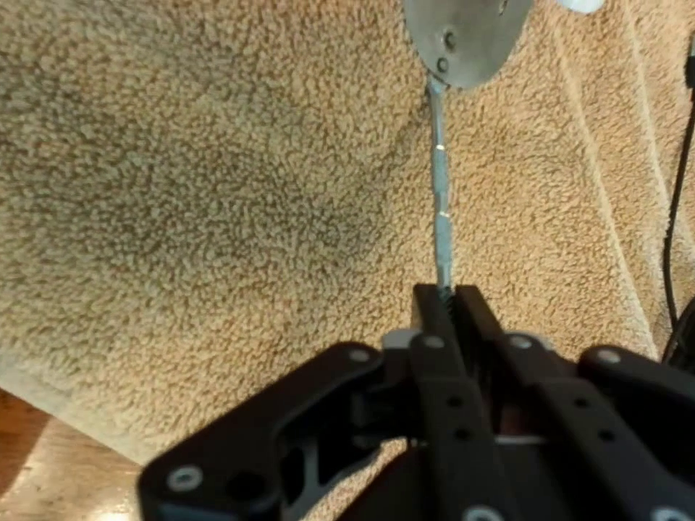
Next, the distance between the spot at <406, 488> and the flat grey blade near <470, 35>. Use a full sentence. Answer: The spot at <406, 488> and the flat grey blade near <470, 35> sit about 0.159 metres from each other.
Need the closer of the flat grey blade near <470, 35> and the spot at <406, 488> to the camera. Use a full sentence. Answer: Comparing the flat grey blade near <470, 35> and the spot at <406, 488>, the smaller distance from the camera belongs to the spot at <406, 488>.
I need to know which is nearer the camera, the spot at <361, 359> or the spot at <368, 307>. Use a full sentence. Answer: Checking the spot at <361, 359> against the spot at <368, 307>, the one with less depth is the spot at <361, 359>.
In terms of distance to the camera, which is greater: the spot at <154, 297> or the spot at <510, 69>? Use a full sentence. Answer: Checking the spot at <154, 297> against the spot at <510, 69>, the farther from the camera turns out to be the spot at <510, 69>.
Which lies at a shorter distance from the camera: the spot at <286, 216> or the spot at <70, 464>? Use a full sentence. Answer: From the camera's viewpoint, the closer of the spot at <286, 216> and the spot at <70, 464> is the spot at <70, 464>.
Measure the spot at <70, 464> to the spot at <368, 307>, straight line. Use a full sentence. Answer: The straight-line distance between the spot at <70, 464> and the spot at <368, 307> is 0.106 metres.
